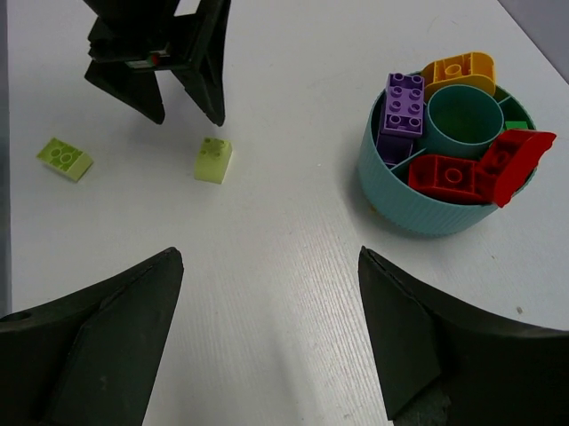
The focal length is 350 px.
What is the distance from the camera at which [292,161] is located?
408 millimetres

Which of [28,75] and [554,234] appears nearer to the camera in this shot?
[554,234]

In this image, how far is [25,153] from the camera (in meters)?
0.422

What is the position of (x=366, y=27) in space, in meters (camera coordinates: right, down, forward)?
(0.117, -0.271, 0.492)

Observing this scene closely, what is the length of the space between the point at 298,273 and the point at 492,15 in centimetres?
47.2

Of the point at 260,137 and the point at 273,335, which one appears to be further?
the point at 260,137

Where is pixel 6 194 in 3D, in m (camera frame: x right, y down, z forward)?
(-0.323, -0.027, 0.400)

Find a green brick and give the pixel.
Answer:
(516,126)

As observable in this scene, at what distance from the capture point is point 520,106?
0.315 m

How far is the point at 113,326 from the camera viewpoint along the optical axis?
90 millimetres

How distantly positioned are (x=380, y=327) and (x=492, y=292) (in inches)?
11.36

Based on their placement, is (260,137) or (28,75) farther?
(28,75)

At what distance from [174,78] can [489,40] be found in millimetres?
436

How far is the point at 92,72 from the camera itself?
29.8 centimetres

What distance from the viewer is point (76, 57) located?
482 mm

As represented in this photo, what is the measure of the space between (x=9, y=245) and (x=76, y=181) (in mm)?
97

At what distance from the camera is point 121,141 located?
1.394 ft

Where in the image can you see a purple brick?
(404, 102)

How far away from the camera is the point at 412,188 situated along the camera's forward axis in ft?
0.939
